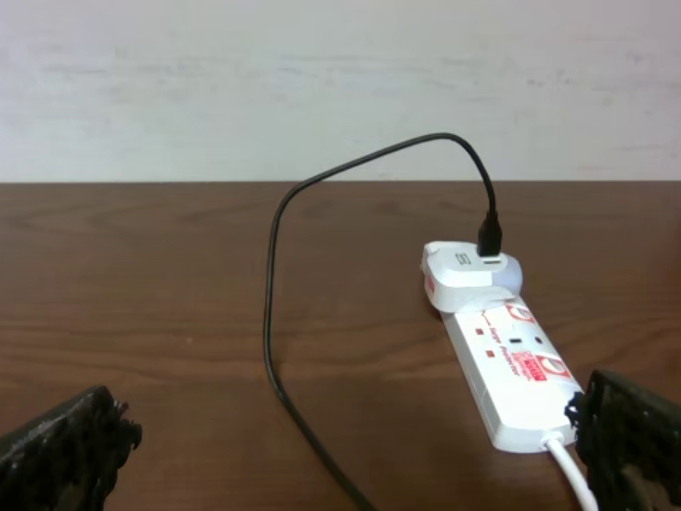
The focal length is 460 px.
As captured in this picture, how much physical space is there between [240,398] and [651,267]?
0.416 m

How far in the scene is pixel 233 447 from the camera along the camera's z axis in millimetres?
270

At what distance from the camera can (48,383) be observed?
0.308 m

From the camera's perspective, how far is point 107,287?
1.323ft

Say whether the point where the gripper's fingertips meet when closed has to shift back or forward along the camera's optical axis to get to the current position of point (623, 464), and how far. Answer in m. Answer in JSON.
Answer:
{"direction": "back", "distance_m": 0.018}

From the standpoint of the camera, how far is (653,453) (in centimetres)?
7.1

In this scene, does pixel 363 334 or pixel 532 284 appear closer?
pixel 363 334

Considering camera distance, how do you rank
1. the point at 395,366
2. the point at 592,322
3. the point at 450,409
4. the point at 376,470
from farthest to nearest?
the point at 592,322 > the point at 395,366 > the point at 450,409 > the point at 376,470

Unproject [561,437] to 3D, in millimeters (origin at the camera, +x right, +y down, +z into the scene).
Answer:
(127, 105, 263)

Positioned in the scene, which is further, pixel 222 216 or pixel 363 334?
pixel 222 216

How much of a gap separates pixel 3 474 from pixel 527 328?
0.325 metres

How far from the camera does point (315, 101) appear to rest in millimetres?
576

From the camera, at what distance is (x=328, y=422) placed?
0.287 m

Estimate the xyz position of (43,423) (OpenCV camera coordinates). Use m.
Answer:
(-0.052, 0.030, 0.080)

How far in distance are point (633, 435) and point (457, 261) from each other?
0.283 metres

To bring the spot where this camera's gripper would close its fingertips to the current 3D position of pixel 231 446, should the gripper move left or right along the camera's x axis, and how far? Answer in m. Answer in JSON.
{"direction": "left", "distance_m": 0.063}

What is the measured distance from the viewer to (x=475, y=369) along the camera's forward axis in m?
0.301

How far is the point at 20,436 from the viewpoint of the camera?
74mm

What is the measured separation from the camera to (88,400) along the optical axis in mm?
89

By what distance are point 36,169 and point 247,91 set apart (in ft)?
0.978

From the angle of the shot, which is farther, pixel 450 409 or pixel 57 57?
pixel 57 57

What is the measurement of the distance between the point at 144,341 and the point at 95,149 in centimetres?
35.5

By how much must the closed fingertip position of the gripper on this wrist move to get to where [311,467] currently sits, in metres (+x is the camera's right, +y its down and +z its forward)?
(-0.016, 0.086, 0.165)

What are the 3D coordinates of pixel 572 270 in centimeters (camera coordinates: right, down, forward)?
(22.6, 1.4, 44.8)

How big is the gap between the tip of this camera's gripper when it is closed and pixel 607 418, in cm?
5.0

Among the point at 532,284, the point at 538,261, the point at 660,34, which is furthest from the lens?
the point at 660,34

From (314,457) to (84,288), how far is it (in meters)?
0.264
